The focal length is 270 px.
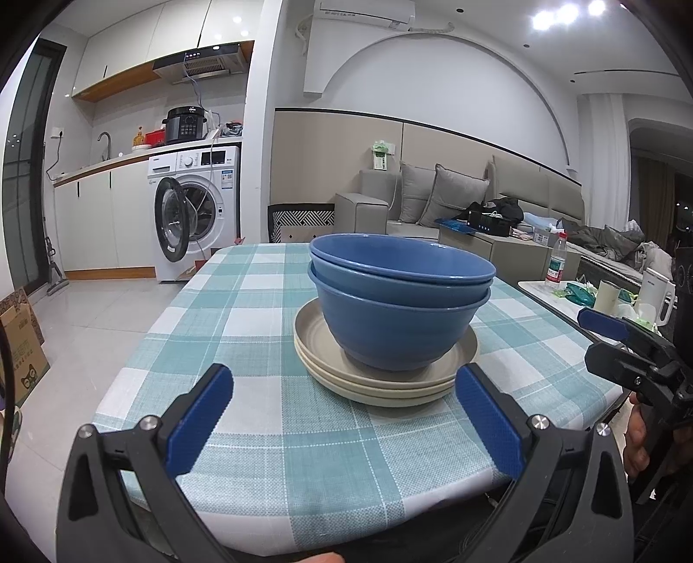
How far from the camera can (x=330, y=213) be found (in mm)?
2051

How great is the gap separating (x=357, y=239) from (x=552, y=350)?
1.081 feet

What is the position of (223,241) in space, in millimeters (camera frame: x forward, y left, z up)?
(1466, 735, 282)

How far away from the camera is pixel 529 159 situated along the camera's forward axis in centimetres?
212.9

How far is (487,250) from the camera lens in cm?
90.3

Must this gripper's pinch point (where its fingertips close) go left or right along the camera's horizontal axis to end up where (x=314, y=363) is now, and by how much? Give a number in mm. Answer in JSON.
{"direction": "left", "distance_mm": 26}

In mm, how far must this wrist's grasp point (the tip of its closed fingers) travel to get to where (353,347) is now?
78

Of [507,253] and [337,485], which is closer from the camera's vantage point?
[337,485]

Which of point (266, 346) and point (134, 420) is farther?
point (266, 346)

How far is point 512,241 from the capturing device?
88.6 cm

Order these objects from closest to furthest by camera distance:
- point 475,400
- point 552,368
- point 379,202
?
point 475,400
point 552,368
point 379,202

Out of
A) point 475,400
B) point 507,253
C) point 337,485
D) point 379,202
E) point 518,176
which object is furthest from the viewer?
point 518,176

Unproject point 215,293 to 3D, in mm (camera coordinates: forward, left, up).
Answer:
(408, 217, -9)

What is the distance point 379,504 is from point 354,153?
2147 millimetres

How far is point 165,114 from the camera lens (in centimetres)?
148.0

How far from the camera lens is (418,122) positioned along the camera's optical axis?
1.876 m

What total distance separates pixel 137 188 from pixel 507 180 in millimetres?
3048

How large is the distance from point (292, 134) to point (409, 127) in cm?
95.8

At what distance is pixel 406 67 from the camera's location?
5.501ft

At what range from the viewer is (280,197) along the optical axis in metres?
1.967

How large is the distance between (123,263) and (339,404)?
2.079 meters

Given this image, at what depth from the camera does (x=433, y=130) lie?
1.908 meters

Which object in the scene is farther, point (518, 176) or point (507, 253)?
point (518, 176)

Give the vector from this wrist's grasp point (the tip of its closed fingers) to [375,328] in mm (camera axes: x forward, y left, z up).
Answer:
(51, -21, 7)

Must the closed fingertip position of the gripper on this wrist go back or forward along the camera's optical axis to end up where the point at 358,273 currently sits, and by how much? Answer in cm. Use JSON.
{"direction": "forward", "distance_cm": 3.7}

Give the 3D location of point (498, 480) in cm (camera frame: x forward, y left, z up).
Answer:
(14.2, -12.1, -15.2)

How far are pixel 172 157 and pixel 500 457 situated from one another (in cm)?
176.8
